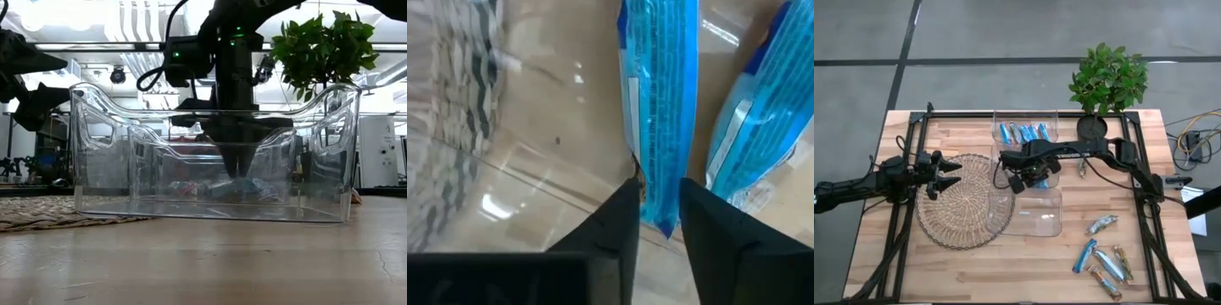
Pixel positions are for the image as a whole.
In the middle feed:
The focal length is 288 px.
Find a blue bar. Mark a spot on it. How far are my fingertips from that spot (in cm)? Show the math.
Where the fingertips would meet: at (666, 195), depth ~ 10.9 cm
Blue bar: at (657, 92), depth ~ 9.9 cm
Ahead = object depth - fingertip depth = 9.9 - 10.9 = -1.0 cm
Right of the fingertips ~ -0.4 cm
Down from the fingertips ~ -3.7 cm
Distance = sqrt(ahead**2 + right**2 + down**2) = sqrt((-1.0)**2 + (-0.4)**2 + (-3.7)**2) = 3.9 cm
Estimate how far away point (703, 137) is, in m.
0.147
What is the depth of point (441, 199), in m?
0.158
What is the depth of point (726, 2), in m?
0.125
